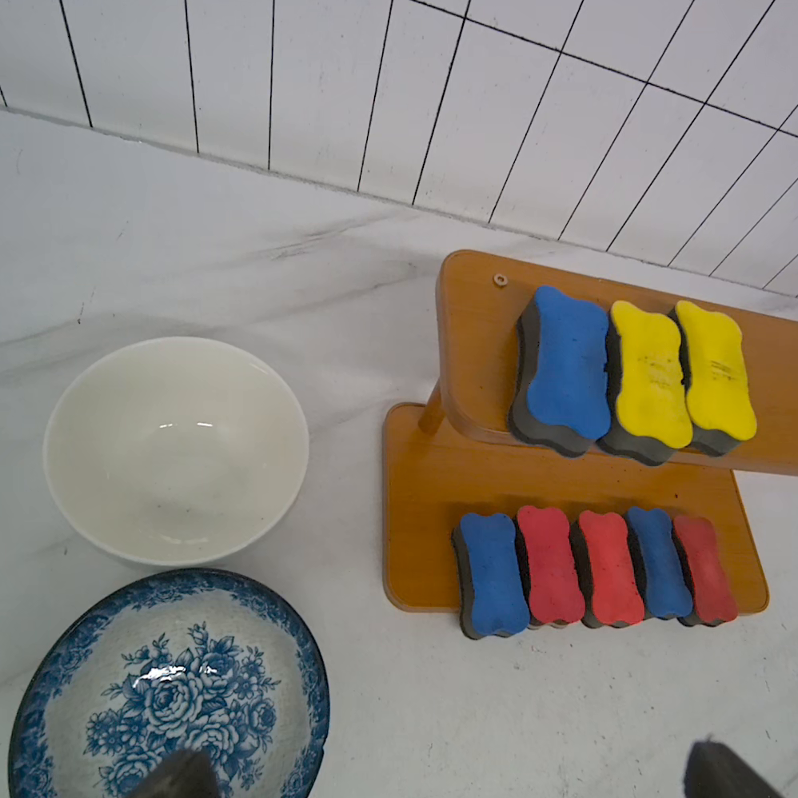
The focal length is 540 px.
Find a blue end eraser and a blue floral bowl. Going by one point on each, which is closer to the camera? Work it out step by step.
Blue end eraser: pixel (660, 577), depth: about 35.1 cm
Blue floral bowl: pixel (186, 664), depth: about 26.5 cm
Comparison: 26.5 < 35.1
Answer: blue floral bowl
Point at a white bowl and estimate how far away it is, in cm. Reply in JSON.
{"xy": [176, 431], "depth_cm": 31.8}
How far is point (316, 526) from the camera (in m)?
0.328
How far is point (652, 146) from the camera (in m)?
0.473
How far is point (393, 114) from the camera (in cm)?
42.4
